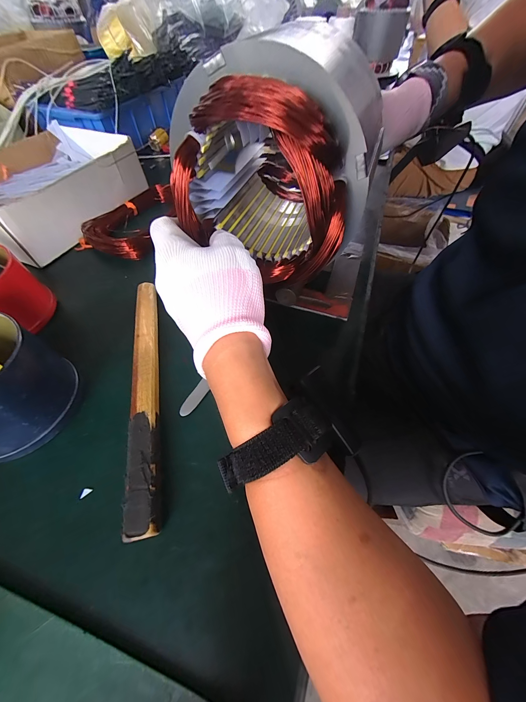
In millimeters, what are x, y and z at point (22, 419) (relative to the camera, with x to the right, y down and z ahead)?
(-184, 52, 195)

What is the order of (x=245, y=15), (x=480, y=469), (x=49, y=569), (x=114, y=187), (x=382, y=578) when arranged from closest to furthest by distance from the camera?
1. (x=382, y=578)
2. (x=49, y=569)
3. (x=480, y=469)
4. (x=114, y=187)
5. (x=245, y=15)

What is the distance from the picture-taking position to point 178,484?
7.96 inches

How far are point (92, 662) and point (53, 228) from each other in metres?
0.439

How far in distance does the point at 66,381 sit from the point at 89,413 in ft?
0.117

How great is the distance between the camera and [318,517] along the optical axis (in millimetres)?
133

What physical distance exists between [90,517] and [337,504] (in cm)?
18.2

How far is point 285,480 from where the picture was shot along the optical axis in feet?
0.453

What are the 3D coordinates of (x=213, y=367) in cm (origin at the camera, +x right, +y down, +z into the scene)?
(-3.1, 1.0, 16.3)

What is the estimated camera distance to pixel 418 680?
0.344 feet

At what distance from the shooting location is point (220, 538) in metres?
0.182

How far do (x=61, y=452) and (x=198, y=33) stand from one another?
94.0 cm

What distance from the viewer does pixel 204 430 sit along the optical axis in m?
0.224

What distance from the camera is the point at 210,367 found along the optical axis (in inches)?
6.53

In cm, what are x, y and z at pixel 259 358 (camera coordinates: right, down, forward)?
(-0.2, 0.5, 16.2)

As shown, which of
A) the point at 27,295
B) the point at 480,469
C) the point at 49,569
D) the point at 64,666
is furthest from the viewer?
the point at 480,469

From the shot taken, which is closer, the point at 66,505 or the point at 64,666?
the point at 64,666

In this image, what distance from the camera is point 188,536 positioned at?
0.602 ft

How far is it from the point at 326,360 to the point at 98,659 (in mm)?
278

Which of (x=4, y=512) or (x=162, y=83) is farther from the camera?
(x=162, y=83)

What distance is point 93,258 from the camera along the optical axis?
1.242 ft

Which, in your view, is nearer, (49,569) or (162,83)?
(49,569)

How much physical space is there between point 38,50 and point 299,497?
985 mm
